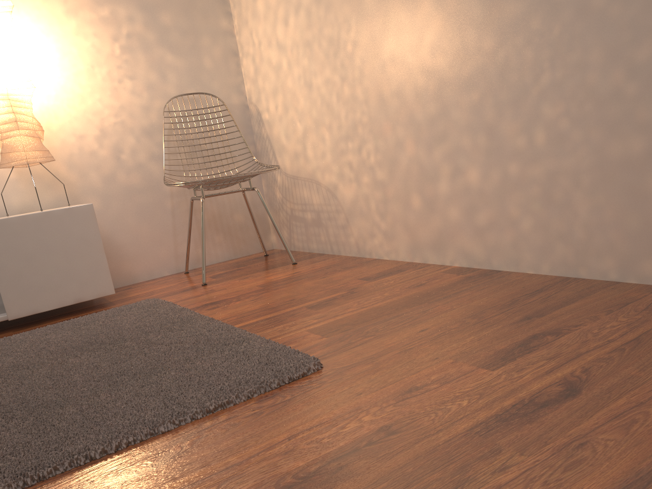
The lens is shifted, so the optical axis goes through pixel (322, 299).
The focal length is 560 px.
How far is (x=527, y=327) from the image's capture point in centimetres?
138

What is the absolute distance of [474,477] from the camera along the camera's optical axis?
2.67 feet

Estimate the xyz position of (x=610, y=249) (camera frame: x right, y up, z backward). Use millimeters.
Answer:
(832, 144, -1621)

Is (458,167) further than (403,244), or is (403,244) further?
(403,244)

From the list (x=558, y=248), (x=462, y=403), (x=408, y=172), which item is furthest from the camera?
(x=408, y=172)

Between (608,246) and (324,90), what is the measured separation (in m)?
1.46

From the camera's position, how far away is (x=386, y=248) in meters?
2.46

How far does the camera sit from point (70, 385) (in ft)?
4.68

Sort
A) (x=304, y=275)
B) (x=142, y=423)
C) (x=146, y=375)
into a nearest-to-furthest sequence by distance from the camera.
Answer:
1. (x=142, y=423)
2. (x=146, y=375)
3. (x=304, y=275)

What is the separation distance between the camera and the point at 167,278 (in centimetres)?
291

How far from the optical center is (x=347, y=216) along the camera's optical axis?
264 cm

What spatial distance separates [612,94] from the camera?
150 cm

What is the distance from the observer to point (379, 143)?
2325mm

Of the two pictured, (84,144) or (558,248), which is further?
(84,144)

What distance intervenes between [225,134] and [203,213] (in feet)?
2.35

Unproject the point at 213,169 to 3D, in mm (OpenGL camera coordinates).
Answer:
(-592, 708, -3075)

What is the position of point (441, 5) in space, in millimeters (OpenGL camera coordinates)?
(402, 985, -1885)

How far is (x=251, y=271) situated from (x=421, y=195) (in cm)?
94

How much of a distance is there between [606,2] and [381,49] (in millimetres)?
901

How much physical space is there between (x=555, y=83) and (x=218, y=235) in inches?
78.0

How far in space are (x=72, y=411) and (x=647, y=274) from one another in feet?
4.99

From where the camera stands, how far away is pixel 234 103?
10.2 feet

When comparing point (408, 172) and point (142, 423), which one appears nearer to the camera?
point (142, 423)
